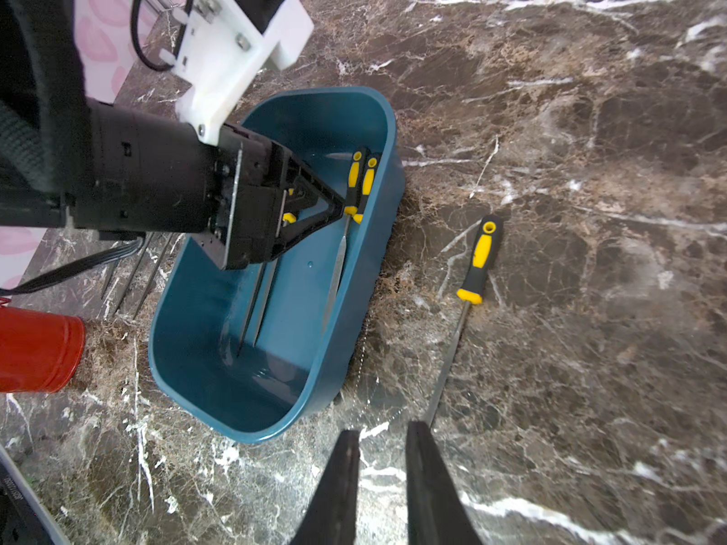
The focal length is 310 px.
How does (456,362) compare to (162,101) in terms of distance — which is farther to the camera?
(162,101)

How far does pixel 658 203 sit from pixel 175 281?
0.354 m

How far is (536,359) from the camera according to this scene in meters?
0.192

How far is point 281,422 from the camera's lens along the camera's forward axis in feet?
0.583

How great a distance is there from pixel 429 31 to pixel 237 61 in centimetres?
23.8

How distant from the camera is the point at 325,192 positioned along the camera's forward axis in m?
0.224

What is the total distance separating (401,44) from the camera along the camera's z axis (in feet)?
1.057

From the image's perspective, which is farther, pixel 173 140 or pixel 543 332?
pixel 543 332

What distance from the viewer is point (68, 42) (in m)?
0.105

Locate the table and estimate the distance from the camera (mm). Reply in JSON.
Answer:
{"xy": [648, 284], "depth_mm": 179}

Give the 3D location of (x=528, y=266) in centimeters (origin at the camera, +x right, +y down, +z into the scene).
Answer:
(11.6, -0.4, 21.0)

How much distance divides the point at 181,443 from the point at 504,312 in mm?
307

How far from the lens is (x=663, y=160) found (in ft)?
0.638

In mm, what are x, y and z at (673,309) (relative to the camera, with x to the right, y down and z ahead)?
(180, 20, 171)

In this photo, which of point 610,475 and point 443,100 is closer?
point 610,475

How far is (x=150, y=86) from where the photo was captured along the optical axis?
21.27 inches

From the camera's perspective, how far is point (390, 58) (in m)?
0.323

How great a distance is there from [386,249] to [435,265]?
0.147 ft
